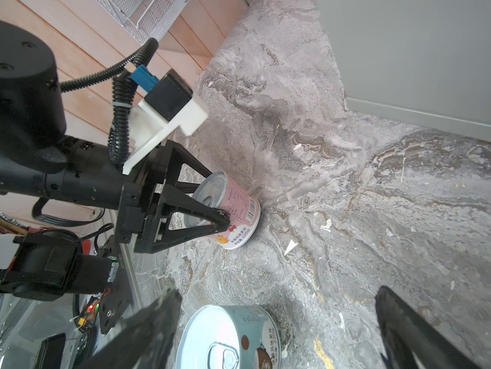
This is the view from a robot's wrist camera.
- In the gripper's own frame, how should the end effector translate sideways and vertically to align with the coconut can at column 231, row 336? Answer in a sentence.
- It's 34 mm left and 95 mm down in the gripper's frame.
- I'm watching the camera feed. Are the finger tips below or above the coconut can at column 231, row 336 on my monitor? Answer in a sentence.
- In the photo, the finger tips are above the coconut can at column 231, row 336.
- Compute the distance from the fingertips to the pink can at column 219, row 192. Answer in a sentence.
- Distance is 163 mm.
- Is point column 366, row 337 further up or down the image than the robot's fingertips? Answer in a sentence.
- Point column 366, row 337 is further down in the image.
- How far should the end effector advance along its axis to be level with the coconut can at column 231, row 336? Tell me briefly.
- 36 mm or so.
